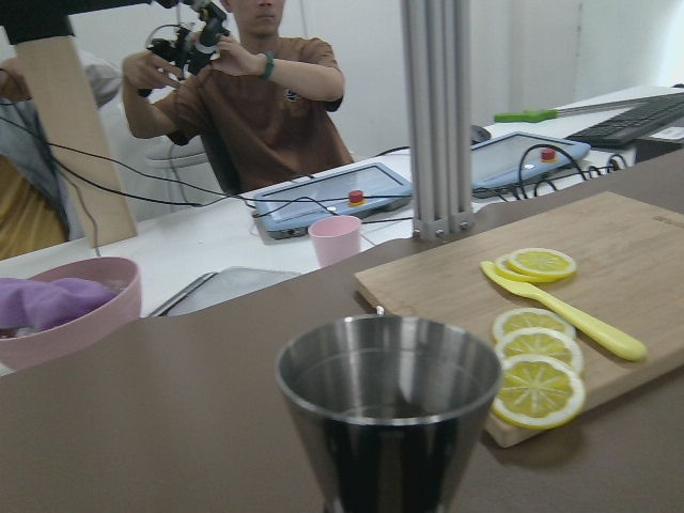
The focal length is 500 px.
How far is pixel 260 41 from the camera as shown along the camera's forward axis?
1393mm

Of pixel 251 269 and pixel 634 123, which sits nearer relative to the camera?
pixel 251 269

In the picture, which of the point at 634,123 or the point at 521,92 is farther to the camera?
the point at 521,92

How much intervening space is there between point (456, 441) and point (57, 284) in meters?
0.62

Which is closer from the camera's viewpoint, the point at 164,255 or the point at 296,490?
the point at 296,490

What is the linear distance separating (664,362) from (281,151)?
1.32 m

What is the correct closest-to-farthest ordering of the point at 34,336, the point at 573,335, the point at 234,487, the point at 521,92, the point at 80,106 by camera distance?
the point at 234,487
the point at 573,335
the point at 34,336
the point at 80,106
the point at 521,92

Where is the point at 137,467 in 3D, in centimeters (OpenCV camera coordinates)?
(-14.0, 14.2, 33.8)

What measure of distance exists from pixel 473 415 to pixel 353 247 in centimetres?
53.0

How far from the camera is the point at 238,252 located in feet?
2.92

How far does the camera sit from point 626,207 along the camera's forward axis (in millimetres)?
542

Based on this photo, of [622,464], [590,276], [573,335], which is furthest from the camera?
[590,276]

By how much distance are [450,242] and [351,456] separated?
408 millimetres

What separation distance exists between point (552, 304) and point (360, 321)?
0.711 ft

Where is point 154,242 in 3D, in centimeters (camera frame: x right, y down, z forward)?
(-38.0, -3.5, 100.5)

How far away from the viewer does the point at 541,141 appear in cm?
110.3

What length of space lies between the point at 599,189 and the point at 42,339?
0.68m

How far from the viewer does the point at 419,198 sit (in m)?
0.55

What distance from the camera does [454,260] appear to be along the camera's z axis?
1.618 ft

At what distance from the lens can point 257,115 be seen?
1482 mm

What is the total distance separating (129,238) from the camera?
1.04 m

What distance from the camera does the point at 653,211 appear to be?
1.720ft

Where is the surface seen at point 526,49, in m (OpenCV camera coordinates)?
(0.879, -1.003, 2.374)
